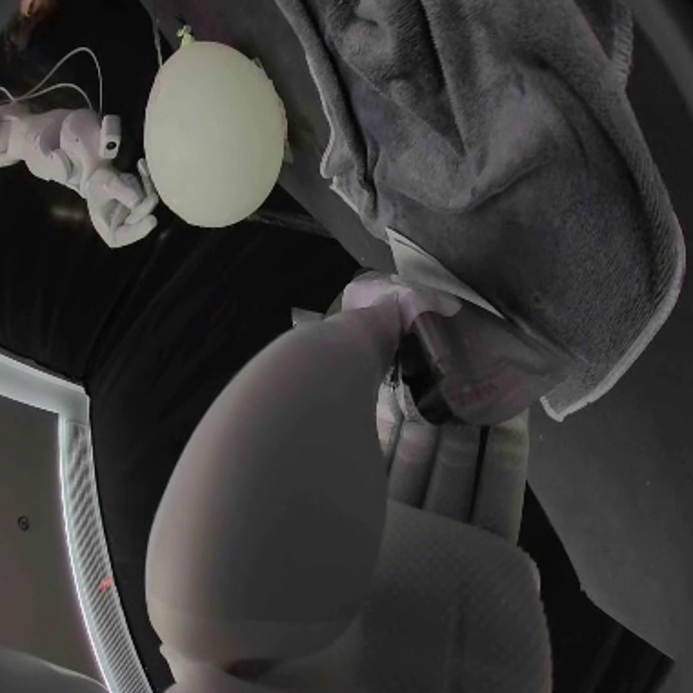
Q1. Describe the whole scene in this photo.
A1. A pale grey robotic hand reaches in from the bottom, with a dark, shiny packet-like item at its fingertips. A crumpled grey towel lies at the upper right, and a pale, inflated balloon sits at the upper left beside a white robot arm. Much of the background is dark, with a bright-edged frame at the lower left.

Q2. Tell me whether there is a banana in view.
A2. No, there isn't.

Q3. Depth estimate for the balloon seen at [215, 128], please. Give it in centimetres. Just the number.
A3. 17.4

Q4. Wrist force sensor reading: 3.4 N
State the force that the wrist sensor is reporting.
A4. 3.4 N

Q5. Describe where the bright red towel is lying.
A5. The towel is grey rather than red, and it lies at the upper right of the photo.

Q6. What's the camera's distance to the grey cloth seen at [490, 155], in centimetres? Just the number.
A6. 8.4

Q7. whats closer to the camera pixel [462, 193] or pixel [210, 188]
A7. pixel [462, 193]

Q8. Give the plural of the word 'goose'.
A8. The plural of 'goose' is 'geese'.

